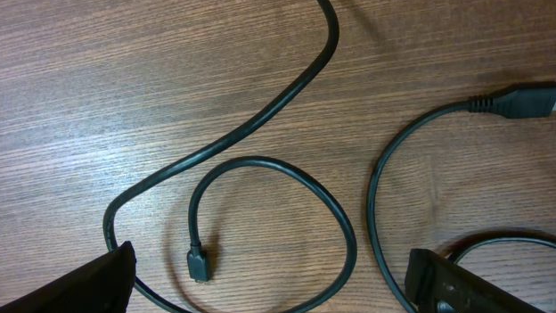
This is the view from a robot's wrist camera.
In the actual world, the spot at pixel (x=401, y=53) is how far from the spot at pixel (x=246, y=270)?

Roughly 18.5 centimeters in a straight line.

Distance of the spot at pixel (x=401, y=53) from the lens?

Its depth is about 19.5 centimeters.

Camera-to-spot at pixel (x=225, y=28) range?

I'd estimate 20.8 centimeters.

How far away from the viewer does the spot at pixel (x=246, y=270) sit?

20.5 centimeters from the camera.

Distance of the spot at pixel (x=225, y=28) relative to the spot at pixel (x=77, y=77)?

About 12.2 centimeters, straight-line.

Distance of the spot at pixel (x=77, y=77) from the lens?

It's 22.0 centimeters away.

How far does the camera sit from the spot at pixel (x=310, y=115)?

The camera is 20.1 centimeters from the spot at pixel (x=310, y=115).

